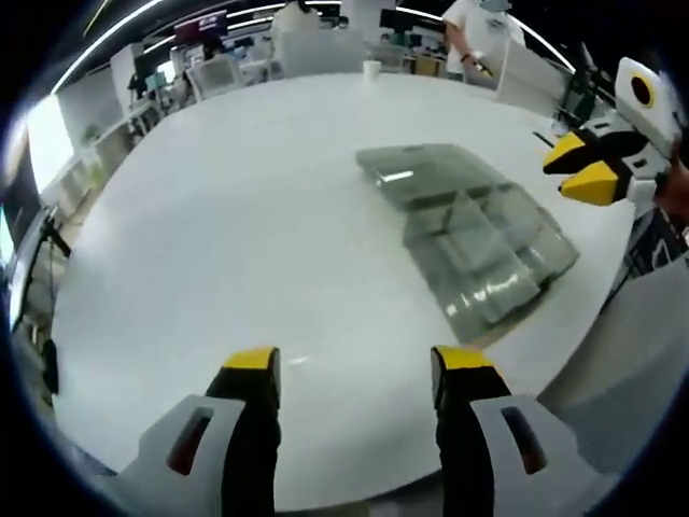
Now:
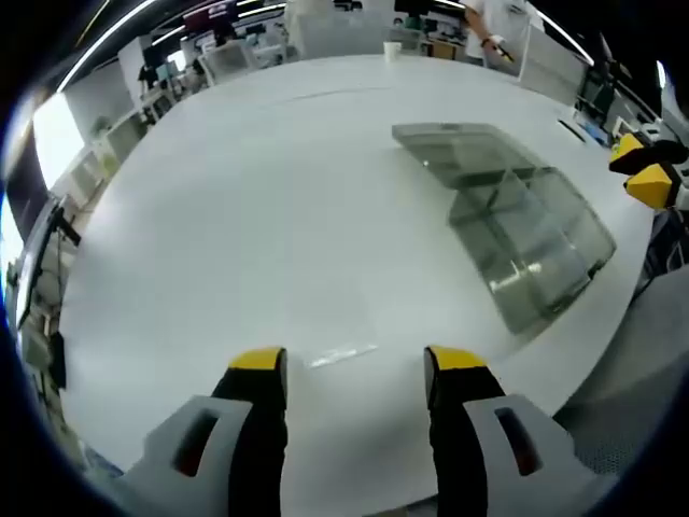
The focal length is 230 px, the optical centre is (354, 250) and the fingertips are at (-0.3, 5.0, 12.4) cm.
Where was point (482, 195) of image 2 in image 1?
[435, 216]
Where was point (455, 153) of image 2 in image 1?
[413, 176]
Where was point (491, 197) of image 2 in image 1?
[445, 217]
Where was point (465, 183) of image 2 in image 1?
[416, 206]
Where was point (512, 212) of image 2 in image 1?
[467, 230]
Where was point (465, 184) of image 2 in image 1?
[416, 207]
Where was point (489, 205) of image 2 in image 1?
[444, 224]
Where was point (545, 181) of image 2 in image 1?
[503, 198]
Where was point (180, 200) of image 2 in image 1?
[166, 218]
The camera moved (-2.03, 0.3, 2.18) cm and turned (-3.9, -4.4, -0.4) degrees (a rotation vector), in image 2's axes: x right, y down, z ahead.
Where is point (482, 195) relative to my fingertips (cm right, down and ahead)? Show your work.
In image 1: (435, 216)
Lens distortion: too large to triangulate
Depth by eye ≈ 17.5 cm
Right of the camera ≈ 11.3 cm
Down from the camera ≈ -4.8 cm
From the fingertips = (right, down, depth) − fingertips = (11.3, -4.8, 17.5) − (-0.3, 5.0, 12.4) = (11.6, -9.8, 5.1) cm
Between the fingers? no
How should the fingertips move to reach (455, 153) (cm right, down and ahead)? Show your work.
In image 1: (413, 176)
Lens distortion: too large to triangulate
Depth by eye ≈ 21.3 cm
Right of the camera ≈ 10.9 cm
Down from the camera ≈ -10.4 cm
From the fingertips = (right, down, depth) − fingertips = (10.9, -10.4, 21.3) − (-0.3, 5.0, 12.4) = (11.2, -15.4, 8.9) cm
Between the fingers? no
